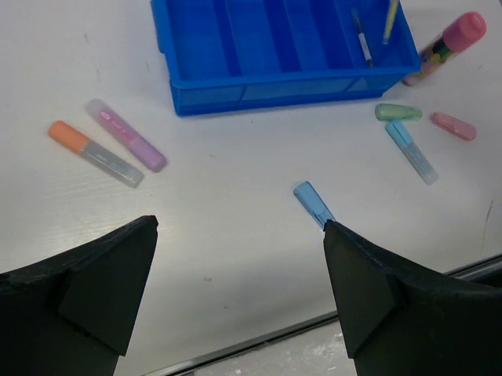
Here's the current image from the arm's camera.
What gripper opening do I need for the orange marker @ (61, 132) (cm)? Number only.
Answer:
2.3
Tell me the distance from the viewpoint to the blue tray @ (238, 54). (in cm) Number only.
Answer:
40.0
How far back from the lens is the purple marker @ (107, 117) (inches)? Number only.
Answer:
14.8
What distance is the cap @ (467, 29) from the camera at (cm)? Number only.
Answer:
40.9
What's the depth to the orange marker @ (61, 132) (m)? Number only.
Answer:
0.357
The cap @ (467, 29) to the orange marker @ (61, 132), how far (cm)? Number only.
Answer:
53.6
